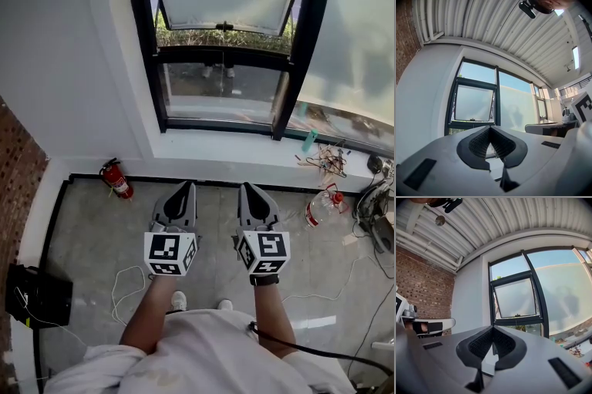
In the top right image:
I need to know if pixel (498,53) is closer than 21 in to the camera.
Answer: No.
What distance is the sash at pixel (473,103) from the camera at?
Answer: 123.3 cm.
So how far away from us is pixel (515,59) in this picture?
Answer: 140.9 cm.
